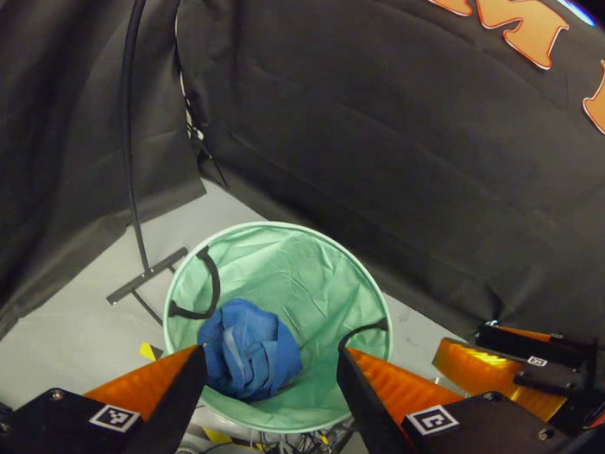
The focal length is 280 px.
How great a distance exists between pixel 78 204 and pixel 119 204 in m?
0.17

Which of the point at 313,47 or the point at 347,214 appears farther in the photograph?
the point at 347,214

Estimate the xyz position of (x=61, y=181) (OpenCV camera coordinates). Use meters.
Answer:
(-0.706, -0.161, 0.575)

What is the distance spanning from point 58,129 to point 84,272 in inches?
23.96

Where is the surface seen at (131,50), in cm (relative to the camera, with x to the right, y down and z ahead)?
(-25.3, -31.6, 27.9)

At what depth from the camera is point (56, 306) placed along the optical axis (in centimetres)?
66.6

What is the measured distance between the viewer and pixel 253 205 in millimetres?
1143

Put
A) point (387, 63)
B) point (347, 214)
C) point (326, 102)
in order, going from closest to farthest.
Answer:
point (387, 63) < point (326, 102) < point (347, 214)

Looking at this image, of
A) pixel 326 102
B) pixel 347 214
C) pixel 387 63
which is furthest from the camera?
pixel 347 214

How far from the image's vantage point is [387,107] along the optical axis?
2.083ft

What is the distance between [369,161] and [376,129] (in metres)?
0.12

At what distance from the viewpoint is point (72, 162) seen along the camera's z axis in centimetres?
58.0

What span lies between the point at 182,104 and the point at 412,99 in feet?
2.39

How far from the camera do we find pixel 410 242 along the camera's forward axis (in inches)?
36.73

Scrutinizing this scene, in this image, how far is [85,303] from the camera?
2.375 feet

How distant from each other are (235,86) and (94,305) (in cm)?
98.0

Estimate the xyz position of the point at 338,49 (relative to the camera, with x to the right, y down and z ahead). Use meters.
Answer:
(0.105, -0.510, 0.561)

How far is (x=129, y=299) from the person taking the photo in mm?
797

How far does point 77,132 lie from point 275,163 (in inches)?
26.07

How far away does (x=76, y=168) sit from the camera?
0.60 metres

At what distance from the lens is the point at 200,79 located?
2.492ft

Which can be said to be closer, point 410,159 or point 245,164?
point 410,159

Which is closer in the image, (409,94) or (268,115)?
(409,94)
